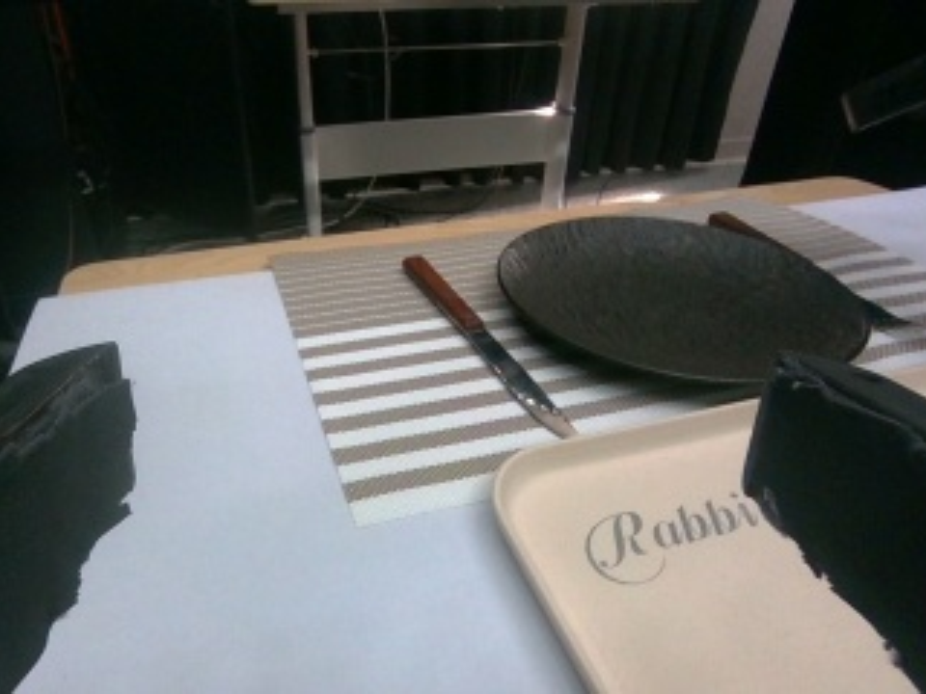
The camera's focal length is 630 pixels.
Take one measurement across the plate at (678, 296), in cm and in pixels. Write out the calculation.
True span ≈ 20.4 cm
Edges: (503, 293), (867, 307)
Apparent span = √((867 - 503)² + (307 - 293)²) = 364 px
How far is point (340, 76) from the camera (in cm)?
190.2
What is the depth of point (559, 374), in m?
0.341
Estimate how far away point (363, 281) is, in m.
0.437
